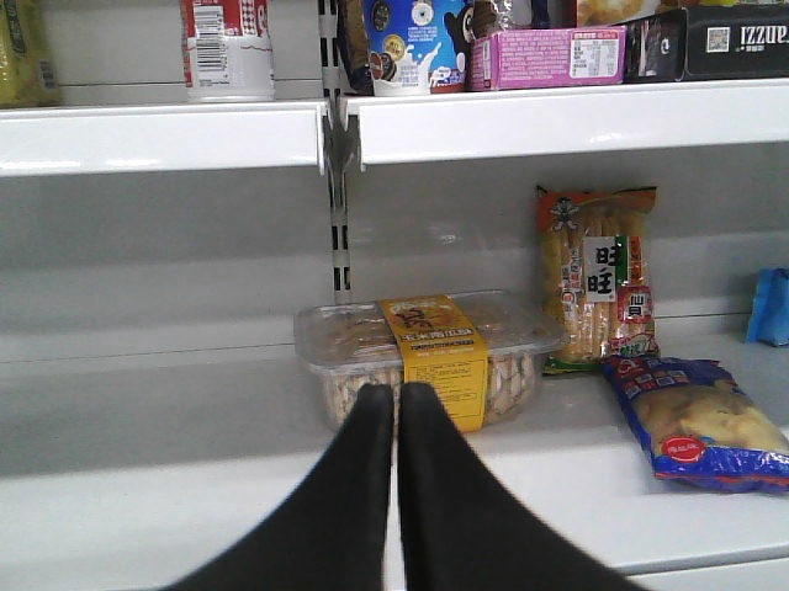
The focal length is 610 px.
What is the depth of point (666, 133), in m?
0.307
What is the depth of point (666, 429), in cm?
49.4
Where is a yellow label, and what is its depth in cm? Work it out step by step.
Position in the image: (441, 347)
Edges: (405, 373), (486, 346)
Span in pixels = sqrt((486 - 405)^2 + (373 - 346)^2) = 85 px
Real span ≈ 7.3 cm
Depth = focal length * real span / span in pixels = 610 * 7.3 / 85 = 52.4 cm
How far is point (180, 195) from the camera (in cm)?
66.0
